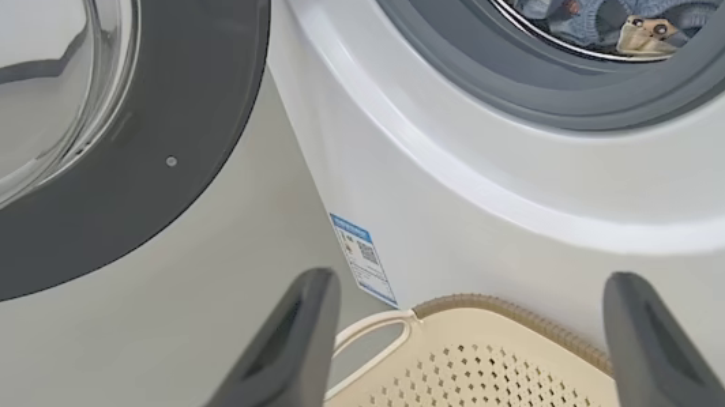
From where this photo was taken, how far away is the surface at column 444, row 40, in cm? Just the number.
44.3
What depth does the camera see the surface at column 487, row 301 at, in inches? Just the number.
20.3
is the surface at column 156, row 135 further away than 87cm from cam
No.
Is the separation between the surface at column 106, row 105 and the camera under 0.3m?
No.
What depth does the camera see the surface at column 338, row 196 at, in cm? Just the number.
65.6
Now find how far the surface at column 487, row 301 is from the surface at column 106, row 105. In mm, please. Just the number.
309
